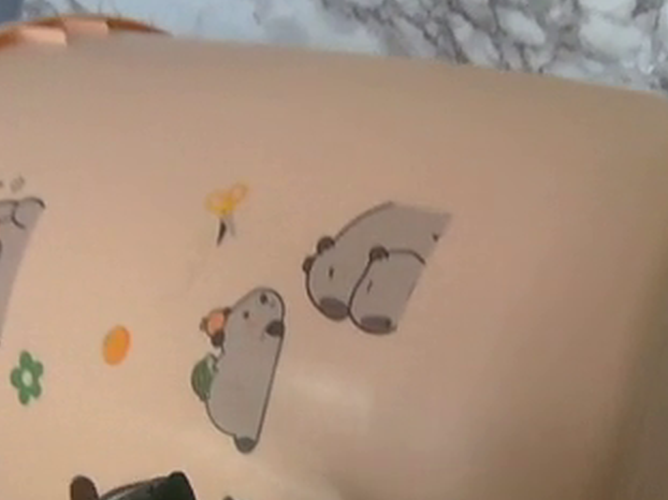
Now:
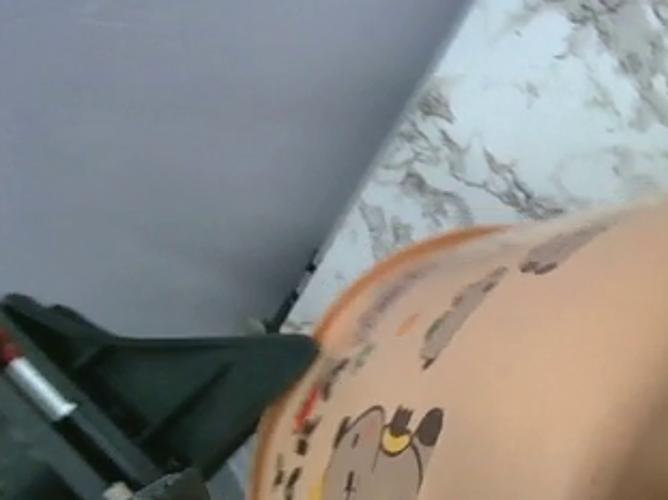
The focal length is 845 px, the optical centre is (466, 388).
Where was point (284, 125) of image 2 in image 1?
out of view
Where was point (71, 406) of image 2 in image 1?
out of view
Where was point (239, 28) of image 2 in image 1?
out of view
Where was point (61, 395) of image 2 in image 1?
out of view
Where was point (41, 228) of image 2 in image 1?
out of view
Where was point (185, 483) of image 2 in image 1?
on the gripper
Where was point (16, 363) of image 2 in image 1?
out of view
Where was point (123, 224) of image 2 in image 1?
out of view
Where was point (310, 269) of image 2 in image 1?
out of view
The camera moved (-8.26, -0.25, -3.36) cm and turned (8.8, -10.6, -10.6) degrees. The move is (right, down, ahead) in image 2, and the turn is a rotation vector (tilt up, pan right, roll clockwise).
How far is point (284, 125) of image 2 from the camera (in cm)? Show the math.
Same point in image 1: out of view, so can't triangulate
Depth by eye ≈ 61.6 cm
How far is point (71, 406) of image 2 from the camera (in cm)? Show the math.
Same point in image 1: out of view, so can't triangulate
Depth by eye ≈ 31.8 cm
